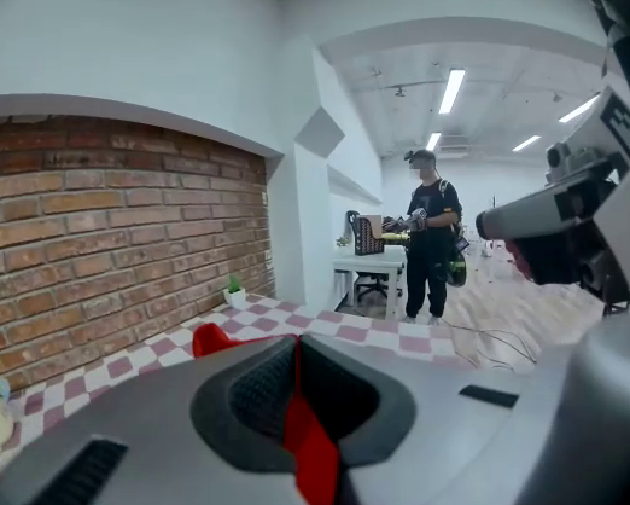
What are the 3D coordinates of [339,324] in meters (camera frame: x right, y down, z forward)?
(0.080, 0.225, 0.557)

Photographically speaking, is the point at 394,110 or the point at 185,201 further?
the point at 394,110

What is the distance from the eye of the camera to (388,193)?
543.4cm

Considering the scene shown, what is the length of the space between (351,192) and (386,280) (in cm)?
134.6

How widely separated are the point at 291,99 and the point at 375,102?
115.65 inches

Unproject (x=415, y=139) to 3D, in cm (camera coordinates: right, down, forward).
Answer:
(288.2, -310.6, 436.1)

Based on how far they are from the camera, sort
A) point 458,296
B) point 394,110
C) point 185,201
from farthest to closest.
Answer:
point 394,110 → point 458,296 → point 185,201

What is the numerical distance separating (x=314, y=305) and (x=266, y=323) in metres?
0.522

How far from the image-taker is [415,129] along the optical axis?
3809 millimetres

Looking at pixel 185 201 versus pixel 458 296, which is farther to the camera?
pixel 458 296

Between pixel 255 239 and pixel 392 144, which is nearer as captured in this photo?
pixel 255 239

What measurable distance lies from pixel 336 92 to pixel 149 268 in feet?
4.386

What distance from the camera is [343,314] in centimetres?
61.4

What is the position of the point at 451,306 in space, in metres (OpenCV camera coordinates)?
(1.783, 0.691, 2.077)

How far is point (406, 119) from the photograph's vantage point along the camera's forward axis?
331.3 centimetres

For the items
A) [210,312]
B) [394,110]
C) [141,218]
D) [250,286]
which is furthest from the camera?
[394,110]

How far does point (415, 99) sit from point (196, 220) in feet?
13.424

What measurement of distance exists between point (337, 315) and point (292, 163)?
28.29 inches

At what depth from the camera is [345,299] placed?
7.548 ft

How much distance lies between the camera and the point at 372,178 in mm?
3454

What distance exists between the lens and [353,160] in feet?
6.733

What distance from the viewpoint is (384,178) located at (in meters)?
5.383

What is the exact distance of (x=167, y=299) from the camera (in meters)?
0.482
